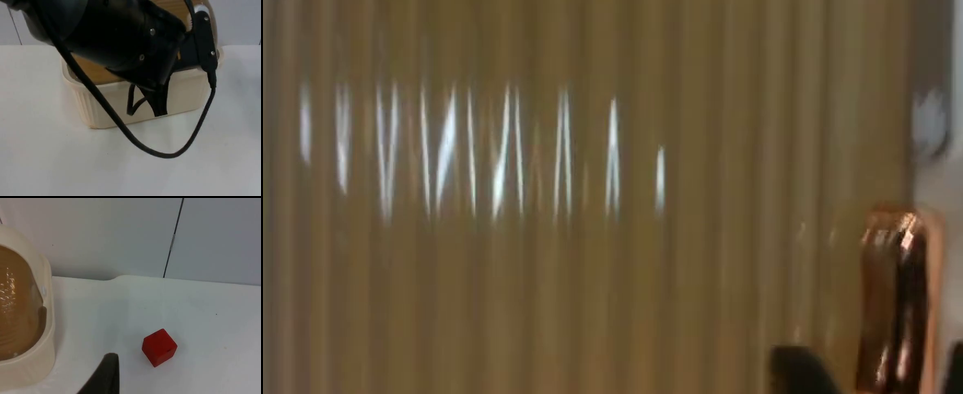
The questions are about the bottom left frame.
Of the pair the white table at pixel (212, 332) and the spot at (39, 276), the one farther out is the white table at pixel (212, 332).
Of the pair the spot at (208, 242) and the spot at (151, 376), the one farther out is the spot at (208, 242).
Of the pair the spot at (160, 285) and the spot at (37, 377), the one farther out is the spot at (160, 285).
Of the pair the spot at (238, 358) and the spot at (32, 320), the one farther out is the spot at (238, 358).
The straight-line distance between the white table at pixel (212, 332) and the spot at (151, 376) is 190 millimeters.
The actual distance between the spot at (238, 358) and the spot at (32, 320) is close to 433 millimeters.
